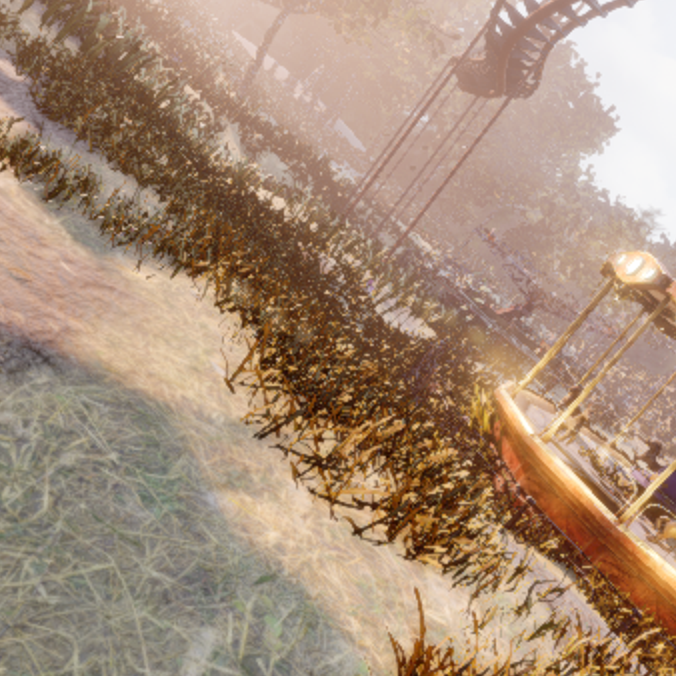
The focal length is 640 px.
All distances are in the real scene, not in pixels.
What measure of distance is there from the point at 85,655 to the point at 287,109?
68.1m

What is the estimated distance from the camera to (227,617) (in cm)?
332

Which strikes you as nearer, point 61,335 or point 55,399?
point 55,399

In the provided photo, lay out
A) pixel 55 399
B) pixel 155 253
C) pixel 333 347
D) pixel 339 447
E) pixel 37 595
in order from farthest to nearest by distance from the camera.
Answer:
pixel 333 347 > pixel 155 253 > pixel 339 447 > pixel 55 399 > pixel 37 595

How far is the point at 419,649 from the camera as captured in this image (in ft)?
12.1

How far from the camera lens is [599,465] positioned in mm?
12898

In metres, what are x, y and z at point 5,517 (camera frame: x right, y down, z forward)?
(-1.48, 0.80, 2.99)

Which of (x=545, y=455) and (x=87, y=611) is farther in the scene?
(x=545, y=455)

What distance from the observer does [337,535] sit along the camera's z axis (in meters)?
4.62

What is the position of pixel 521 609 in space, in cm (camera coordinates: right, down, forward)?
(150, 219, 518)

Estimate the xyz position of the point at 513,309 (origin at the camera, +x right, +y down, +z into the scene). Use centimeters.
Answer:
(987, -166, 3520)

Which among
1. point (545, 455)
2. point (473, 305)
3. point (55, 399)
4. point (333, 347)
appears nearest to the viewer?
point (55, 399)

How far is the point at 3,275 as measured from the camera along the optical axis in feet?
15.4

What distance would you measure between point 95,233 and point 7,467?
3.69m

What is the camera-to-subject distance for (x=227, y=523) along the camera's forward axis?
3948mm

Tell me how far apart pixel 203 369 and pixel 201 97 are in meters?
22.1

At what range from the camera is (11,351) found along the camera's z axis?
4.02 metres

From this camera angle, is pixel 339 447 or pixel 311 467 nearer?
pixel 311 467

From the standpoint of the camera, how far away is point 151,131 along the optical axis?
12364 millimetres

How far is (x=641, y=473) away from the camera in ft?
42.2

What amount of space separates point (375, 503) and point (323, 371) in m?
2.51

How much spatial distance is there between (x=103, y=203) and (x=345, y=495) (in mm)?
4411

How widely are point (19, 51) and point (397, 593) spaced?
391 inches
